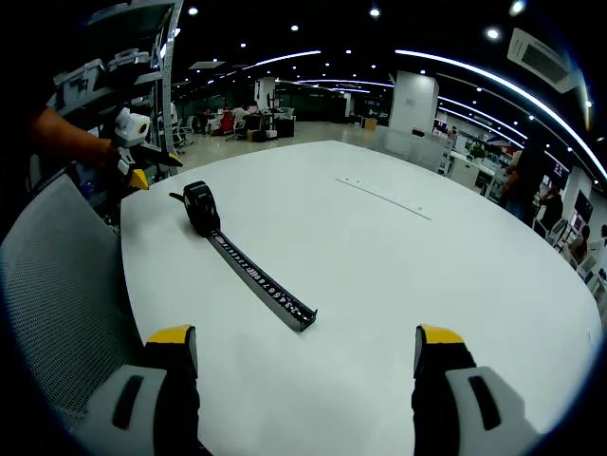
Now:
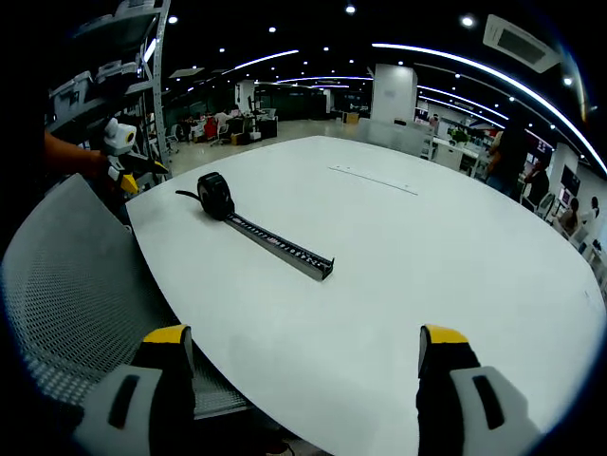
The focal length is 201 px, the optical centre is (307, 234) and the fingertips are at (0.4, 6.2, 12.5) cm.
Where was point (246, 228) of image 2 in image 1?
[227, 251]
